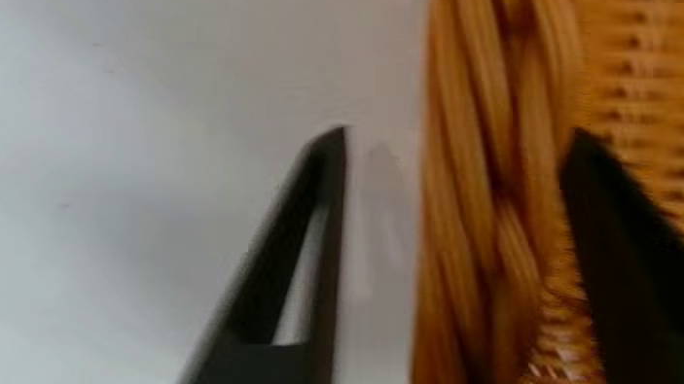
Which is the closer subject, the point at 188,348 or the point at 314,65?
the point at 314,65

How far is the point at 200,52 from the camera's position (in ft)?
0.465

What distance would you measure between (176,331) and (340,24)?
0.090 m

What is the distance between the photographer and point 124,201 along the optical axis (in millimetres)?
154

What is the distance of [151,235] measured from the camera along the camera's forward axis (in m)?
0.158

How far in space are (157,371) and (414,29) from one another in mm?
112

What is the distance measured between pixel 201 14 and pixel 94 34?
2.2 cm

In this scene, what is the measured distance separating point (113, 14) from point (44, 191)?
0.044 meters

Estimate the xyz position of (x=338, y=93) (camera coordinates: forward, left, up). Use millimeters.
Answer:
(149, 1, 23)

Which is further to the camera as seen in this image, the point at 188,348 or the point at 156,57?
the point at 188,348

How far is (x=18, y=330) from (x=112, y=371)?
0.98 inches

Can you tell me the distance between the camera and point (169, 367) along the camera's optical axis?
174 mm

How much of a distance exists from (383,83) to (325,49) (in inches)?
0.63

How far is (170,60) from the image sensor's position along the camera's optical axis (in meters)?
0.142

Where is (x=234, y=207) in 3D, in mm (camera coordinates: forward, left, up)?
(158, 26, -4)

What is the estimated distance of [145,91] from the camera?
0.144 metres

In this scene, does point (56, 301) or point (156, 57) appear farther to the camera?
point (56, 301)

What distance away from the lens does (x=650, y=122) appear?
160 millimetres

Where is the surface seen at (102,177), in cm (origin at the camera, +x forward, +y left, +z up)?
(15.1, 5.4, 0.3)

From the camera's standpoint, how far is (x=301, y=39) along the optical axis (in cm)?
14.3

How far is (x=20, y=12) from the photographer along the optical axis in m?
0.134
